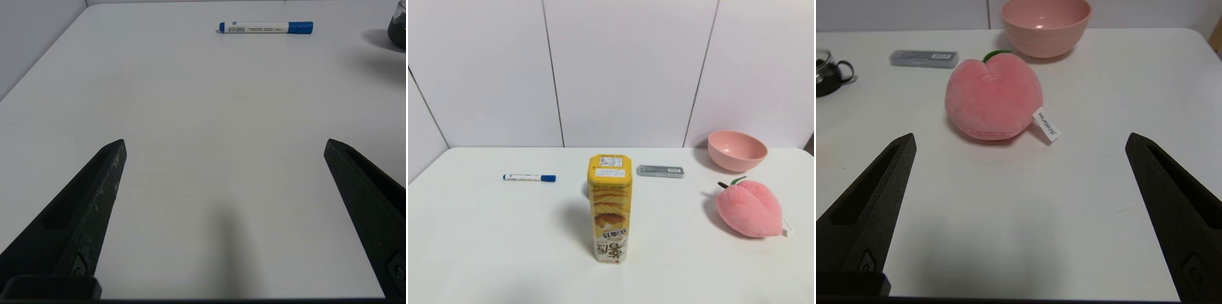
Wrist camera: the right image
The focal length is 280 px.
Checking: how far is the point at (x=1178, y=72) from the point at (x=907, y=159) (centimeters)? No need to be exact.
Approximately 48 cm
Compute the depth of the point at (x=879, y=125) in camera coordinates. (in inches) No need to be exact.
Approximately 15 in
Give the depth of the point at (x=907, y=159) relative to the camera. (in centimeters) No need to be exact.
Approximately 11 cm
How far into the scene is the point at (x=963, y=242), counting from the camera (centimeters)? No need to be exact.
Approximately 27 cm
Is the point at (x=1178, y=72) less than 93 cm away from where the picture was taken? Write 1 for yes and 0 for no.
1
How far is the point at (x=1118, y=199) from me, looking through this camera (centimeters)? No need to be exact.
Approximately 31 cm
